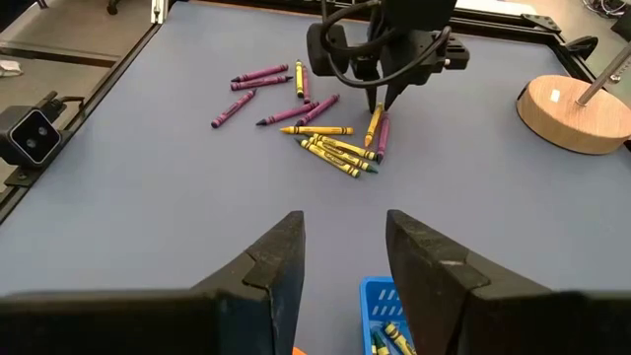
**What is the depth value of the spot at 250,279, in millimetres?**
That's 63mm.

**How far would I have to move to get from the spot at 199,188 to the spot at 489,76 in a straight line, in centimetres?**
Roughly 49.1cm in a straight line.

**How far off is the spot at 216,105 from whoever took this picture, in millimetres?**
That's 423mm.

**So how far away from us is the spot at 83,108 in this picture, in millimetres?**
It's 397mm away.

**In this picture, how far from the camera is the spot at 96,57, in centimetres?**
About 182.7cm.

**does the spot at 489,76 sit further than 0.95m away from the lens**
no

